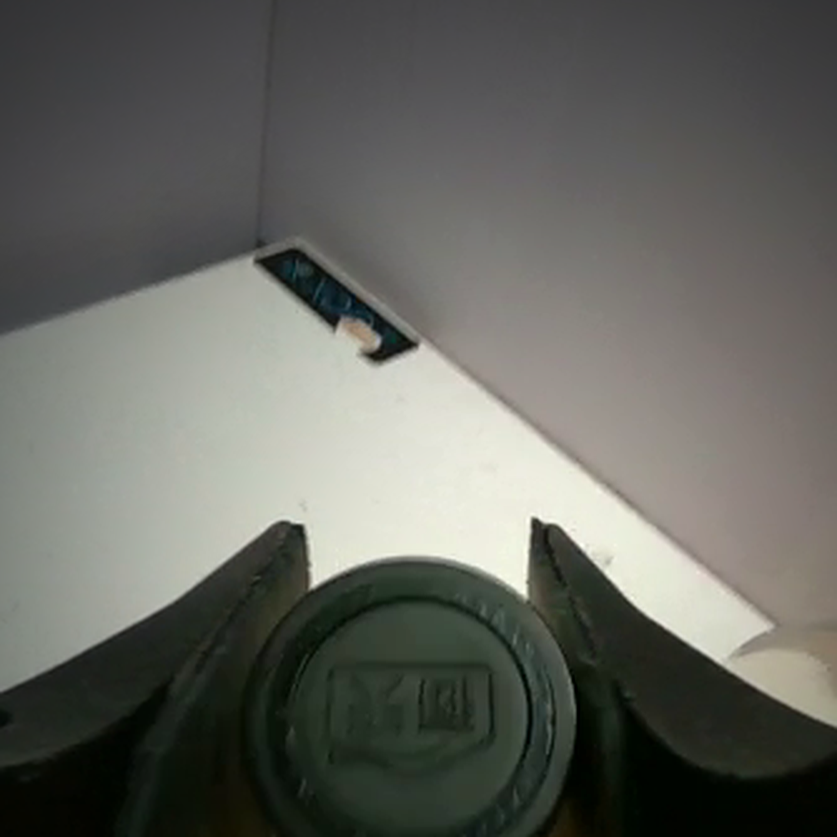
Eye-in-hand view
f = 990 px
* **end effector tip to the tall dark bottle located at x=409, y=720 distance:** 56 millimetres
